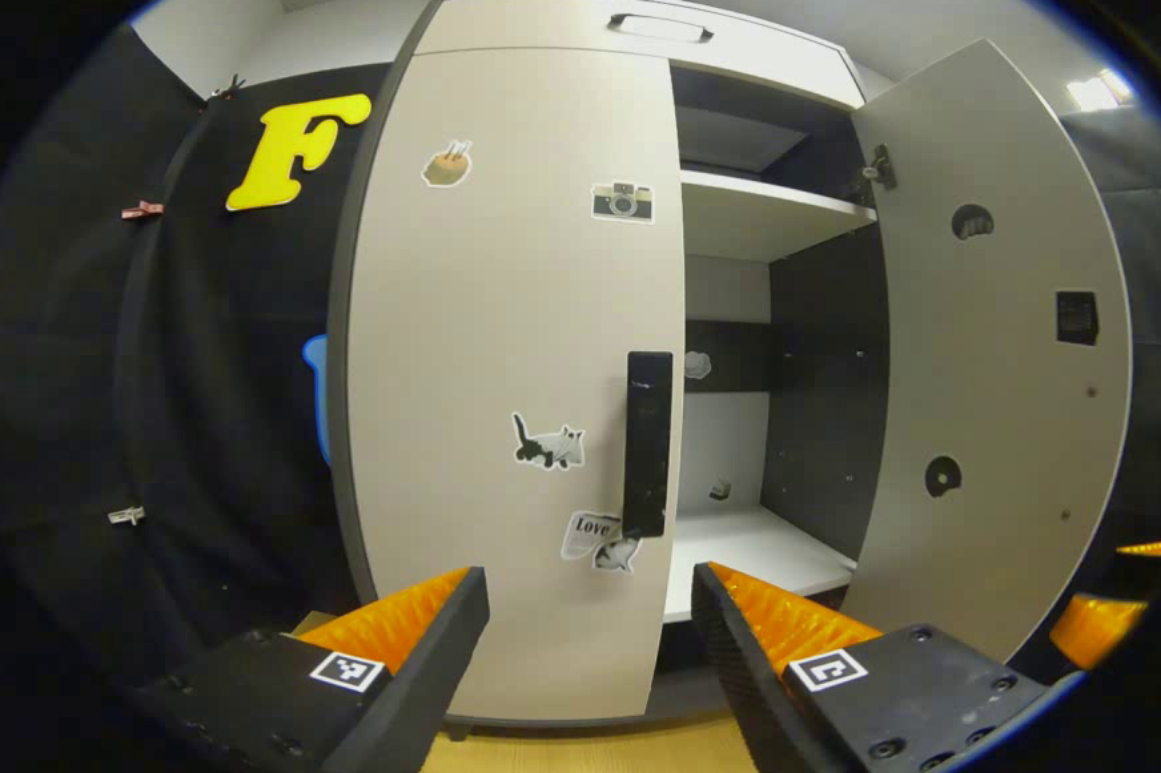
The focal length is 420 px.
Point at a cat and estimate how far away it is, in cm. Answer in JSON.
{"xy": [553, 450], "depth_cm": 30.7}
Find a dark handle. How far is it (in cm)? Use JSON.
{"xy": [647, 363], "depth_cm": 27.7}
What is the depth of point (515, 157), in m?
0.297
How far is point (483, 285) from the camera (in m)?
0.297
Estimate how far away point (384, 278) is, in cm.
28.7
